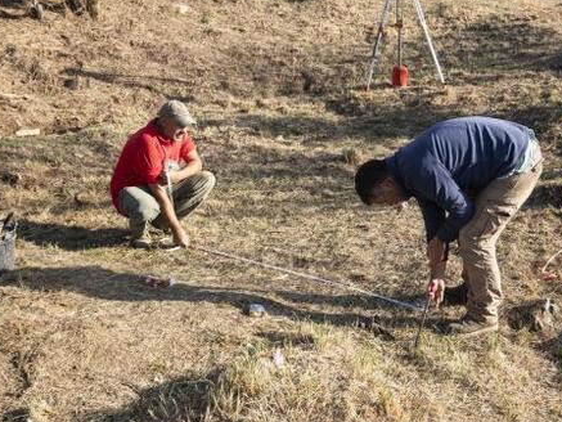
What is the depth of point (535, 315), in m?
4.22
